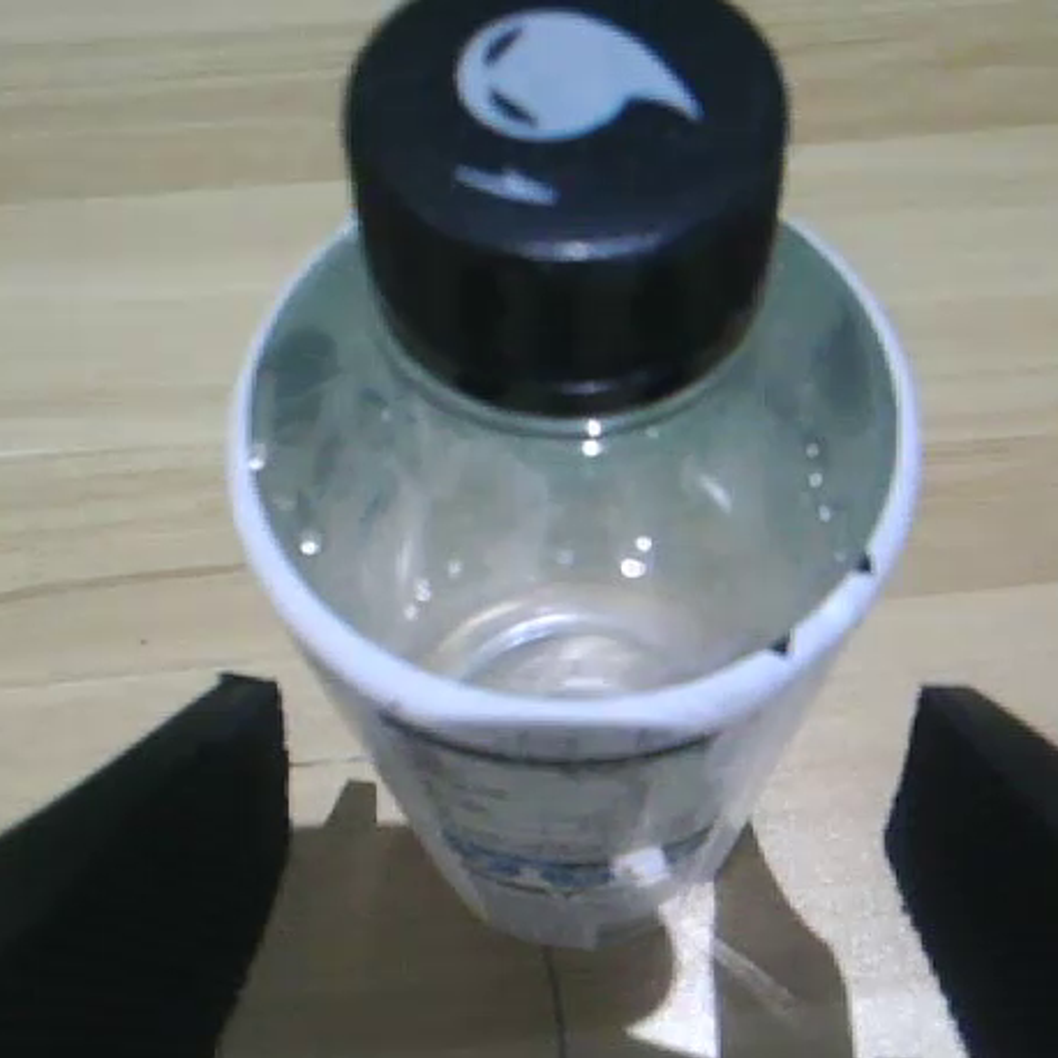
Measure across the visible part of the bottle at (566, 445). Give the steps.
True size: about 6.2 cm
Edge pixels: (262, 576), (878, 312)
Size in the image = sqrt((878 - 262)^2 + (576 - 312)^2) = 670 px
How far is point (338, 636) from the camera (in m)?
0.095
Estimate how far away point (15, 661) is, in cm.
25.4
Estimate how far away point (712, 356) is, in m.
0.082
